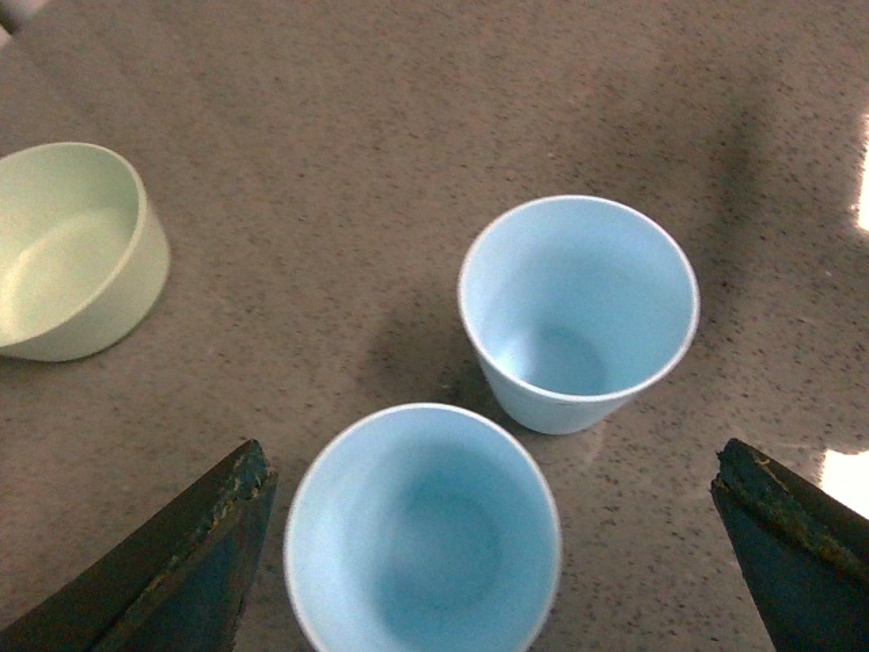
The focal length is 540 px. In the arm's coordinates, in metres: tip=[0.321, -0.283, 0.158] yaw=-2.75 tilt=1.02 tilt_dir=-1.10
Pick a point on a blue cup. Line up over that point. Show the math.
Blue cup: pixel (424, 535)
Spot straight below the gripper: (492, 542)
Offset right in the picture ~ -0.029 m
Offset up in the picture ~ 0.003 m
Picture right, in the arm's axes = (cos(yaw), sin(yaw)) = (cos(-2.75), sin(-2.75)) = (-0.924, -0.382)
Picture up, in the arm's axes = (-sin(yaw), cos(yaw)) = (0.382, -0.924)
Move = offset right * picture right + offset up * picture up = -0.029 * (-0.924, -0.382) + 0.003 * (0.382, -0.924) = (0.028, 0.008) m
Target = tip + move = (0.321, -0.283) + (0.028, 0.008) = (0.349, -0.275) m
Distance to move = sqrt(0.028**2 + 0.008**2) = 0.029 m
Lined up to begin with (within 0.02 m)? 0.029 >= 0.02, so no
